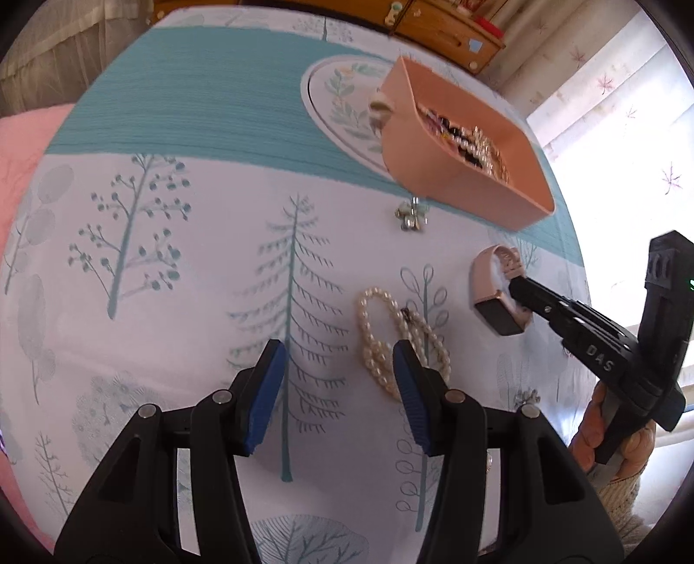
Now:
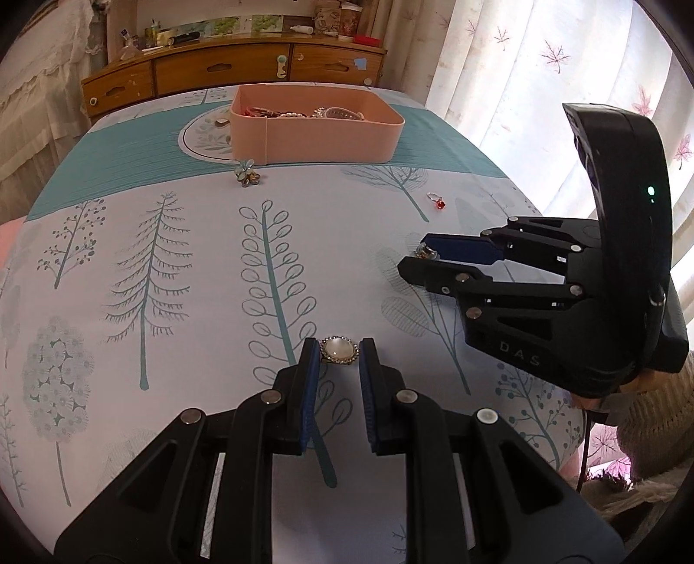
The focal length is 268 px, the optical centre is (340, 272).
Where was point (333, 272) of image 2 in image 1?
[469, 375]
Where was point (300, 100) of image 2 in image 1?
[460, 108]
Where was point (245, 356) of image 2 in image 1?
[393, 453]
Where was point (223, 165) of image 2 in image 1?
[374, 177]
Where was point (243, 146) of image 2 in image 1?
[409, 165]
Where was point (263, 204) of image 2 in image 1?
[425, 270]
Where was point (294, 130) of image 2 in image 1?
[477, 184]
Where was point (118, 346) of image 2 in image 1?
hidden
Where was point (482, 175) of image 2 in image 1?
[571, 263]
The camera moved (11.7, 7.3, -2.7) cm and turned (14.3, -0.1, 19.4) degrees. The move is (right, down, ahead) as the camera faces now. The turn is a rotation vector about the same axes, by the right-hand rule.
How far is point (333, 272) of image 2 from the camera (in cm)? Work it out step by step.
In image 1: (469, 375)
Lens distortion: too large to triangulate
Depth: about 16.6 cm
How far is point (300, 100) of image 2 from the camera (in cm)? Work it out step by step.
In image 1: (460, 108)
Lens distortion: too large to triangulate
Depth: about 28.6 cm
